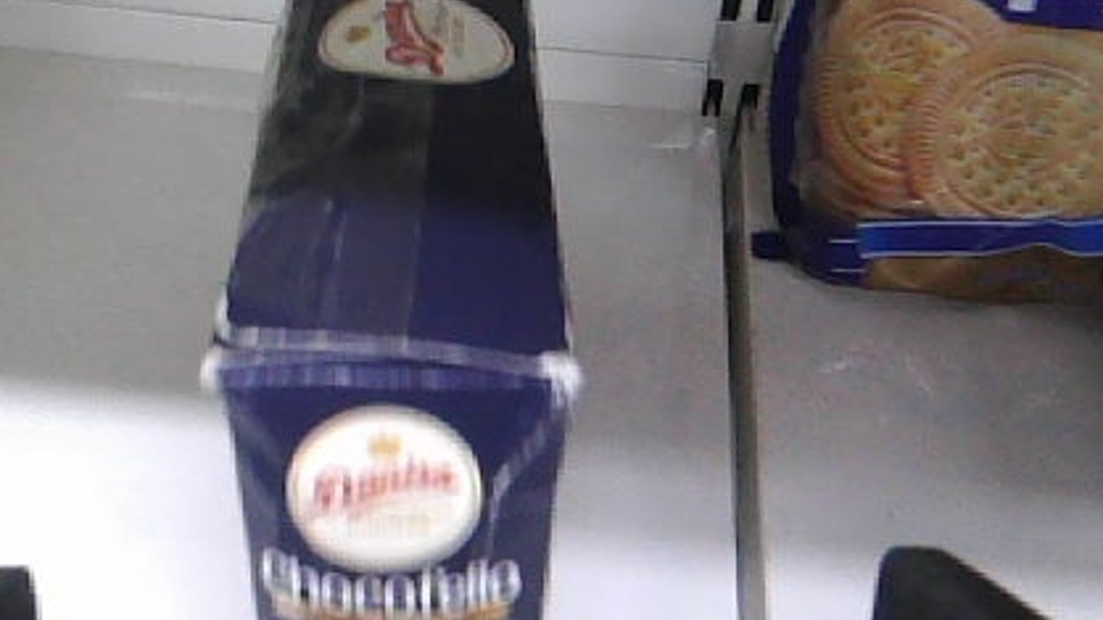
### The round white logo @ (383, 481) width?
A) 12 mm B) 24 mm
B

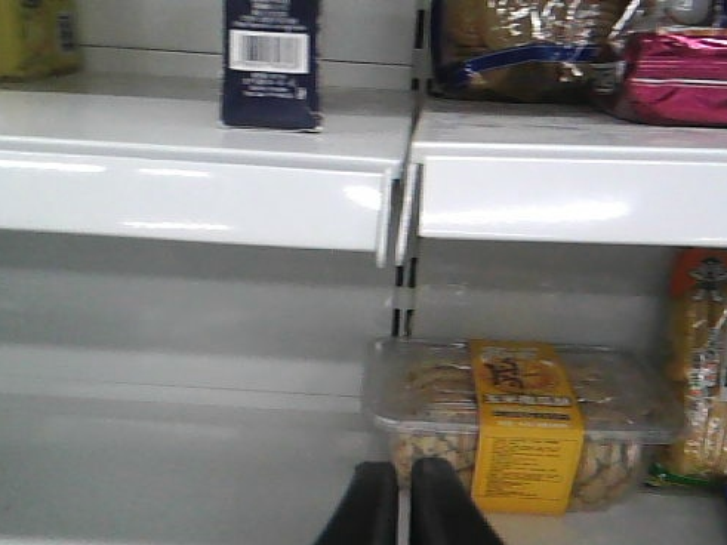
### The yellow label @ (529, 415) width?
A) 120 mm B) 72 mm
B

